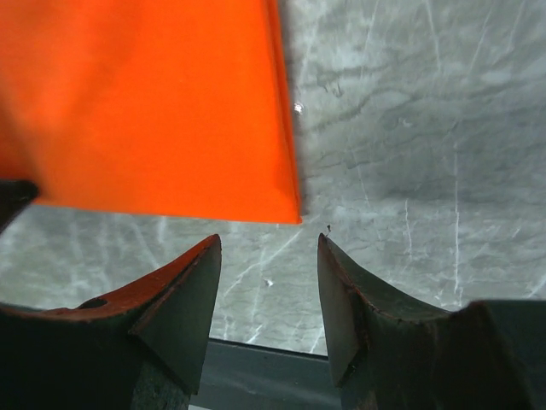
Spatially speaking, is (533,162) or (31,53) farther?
(31,53)

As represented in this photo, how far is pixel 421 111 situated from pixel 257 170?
0.084m

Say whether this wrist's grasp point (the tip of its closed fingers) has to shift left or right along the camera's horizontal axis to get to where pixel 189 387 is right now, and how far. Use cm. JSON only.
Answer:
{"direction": "left", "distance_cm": 2.2}

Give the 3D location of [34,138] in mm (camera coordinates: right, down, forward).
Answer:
(-156, -41, 211)

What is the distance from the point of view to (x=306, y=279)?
216 mm

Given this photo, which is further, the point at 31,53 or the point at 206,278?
the point at 31,53

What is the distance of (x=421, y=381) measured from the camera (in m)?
0.047

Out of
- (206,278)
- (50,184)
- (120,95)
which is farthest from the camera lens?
(50,184)

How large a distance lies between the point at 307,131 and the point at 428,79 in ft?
0.186

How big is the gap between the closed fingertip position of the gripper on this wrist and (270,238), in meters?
0.058

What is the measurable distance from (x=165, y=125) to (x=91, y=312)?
13.1 cm

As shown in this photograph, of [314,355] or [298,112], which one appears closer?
[298,112]

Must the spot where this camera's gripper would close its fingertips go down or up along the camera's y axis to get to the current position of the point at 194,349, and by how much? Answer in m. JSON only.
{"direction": "down", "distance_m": 0.028}

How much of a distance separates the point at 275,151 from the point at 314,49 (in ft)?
0.166

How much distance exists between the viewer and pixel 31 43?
0.177m

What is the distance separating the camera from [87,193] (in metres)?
0.225

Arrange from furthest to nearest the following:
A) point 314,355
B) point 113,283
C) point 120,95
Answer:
point 113,283 > point 314,355 > point 120,95

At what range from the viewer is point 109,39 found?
161 mm

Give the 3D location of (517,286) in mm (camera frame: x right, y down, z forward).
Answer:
(124, 43, 173)

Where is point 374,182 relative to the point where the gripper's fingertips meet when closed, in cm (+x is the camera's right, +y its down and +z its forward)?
(5.3, -2.9, 1.7)

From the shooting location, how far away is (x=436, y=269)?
182 millimetres

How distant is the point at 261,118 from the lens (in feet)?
0.532

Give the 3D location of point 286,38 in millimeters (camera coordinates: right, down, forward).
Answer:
(3, -71, 144)

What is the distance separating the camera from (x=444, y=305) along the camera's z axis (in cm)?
19.4

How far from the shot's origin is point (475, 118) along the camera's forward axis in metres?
0.138

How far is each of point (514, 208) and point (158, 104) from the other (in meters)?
0.180
